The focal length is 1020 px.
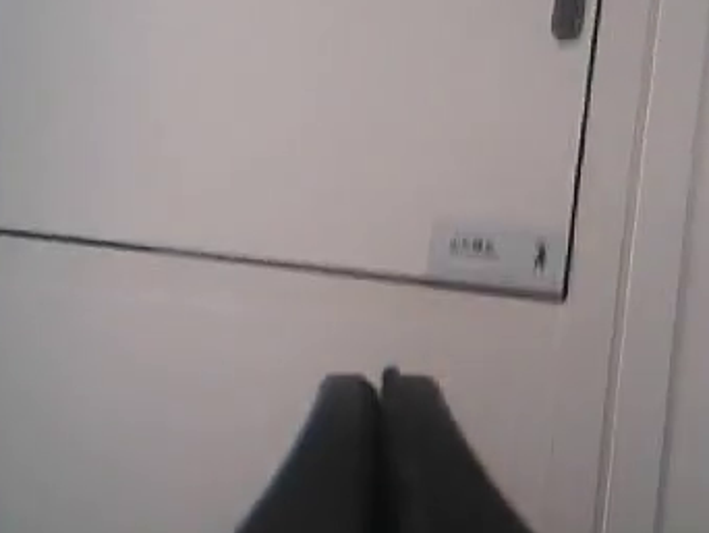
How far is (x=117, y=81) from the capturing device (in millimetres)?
1001

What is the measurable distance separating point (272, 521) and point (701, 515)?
99.4cm

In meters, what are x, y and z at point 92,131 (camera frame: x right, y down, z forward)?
(-0.259, -0.134, 1.005)

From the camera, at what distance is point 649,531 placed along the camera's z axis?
3.258 feet

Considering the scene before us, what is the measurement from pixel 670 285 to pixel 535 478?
22.5 cm

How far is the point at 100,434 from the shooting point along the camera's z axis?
3.369 feet

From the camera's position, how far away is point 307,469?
95 millimetres

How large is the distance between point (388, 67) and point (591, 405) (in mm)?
379

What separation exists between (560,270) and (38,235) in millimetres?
514

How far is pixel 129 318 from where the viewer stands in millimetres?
1019

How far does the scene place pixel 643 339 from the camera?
98.3cm

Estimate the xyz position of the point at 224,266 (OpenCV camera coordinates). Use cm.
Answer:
(-12.8, 0.0, 101.0)

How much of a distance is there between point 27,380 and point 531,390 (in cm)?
49.4

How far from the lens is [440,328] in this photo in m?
1.002

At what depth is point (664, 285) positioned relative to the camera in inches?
38.48

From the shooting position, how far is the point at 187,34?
0.994 metres

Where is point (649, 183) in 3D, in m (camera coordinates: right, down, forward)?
(0.283, -0.079, 0.972)

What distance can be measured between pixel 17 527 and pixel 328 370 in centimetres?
34.1
